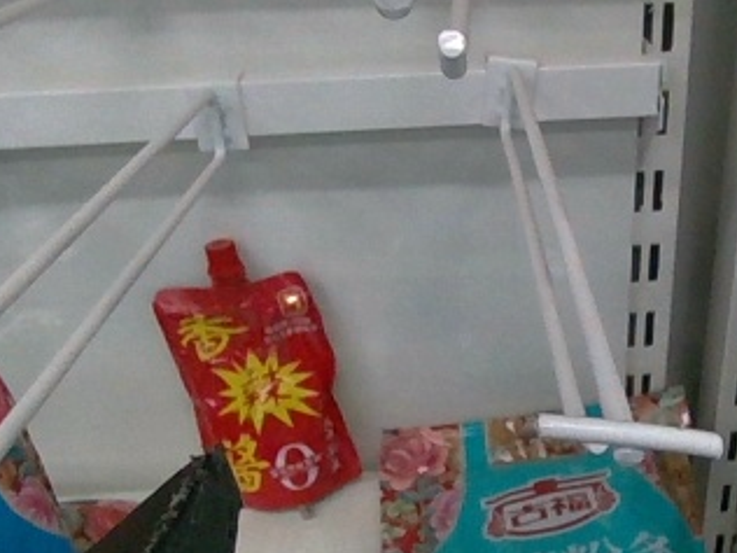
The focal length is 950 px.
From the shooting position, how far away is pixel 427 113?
486 millimetres

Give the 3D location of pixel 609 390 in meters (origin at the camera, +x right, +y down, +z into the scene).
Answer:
(0.051, 0.025, 0.195)

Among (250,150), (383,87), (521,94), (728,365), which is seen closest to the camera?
(521,94)

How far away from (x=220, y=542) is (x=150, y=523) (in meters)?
0.01

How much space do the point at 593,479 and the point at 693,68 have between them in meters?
0.25

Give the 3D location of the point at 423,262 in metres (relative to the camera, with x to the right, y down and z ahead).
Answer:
(0.034, -0.008, 0.563)

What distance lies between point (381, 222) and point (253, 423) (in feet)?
0.48

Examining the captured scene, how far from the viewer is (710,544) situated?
67.1cm

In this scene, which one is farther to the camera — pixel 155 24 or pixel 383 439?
pixel 383 439

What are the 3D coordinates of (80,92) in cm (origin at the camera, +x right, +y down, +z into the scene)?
(-13.7, -8.9, 48.7)

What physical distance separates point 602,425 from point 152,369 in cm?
45.8

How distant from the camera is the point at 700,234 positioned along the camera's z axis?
1.905 feet

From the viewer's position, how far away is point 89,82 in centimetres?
50.4

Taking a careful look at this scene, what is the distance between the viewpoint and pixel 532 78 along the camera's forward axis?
47.1cm

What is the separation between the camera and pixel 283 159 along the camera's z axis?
530mm

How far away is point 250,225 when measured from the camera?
55.2 centimetres

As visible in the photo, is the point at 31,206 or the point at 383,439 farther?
the point at 383,439

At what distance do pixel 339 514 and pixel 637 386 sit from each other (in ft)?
0.69

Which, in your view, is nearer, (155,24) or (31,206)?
(155,24)

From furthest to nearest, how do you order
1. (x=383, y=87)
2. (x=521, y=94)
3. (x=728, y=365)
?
(x=728, y=365)
(x=383, y=87)
(x=521, y=94)

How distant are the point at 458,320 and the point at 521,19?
7.50 inches

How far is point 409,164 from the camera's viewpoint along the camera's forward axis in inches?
20.91

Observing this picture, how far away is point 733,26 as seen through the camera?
0.51 metres
